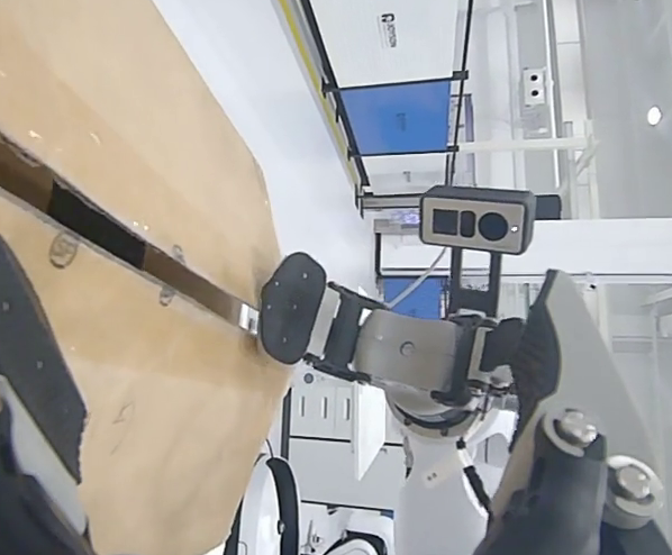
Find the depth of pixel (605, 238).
221 inches
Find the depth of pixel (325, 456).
125 inches
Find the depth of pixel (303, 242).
146 inches
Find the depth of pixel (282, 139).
125 inches
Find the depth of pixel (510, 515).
3 inches
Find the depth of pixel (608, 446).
3 inches
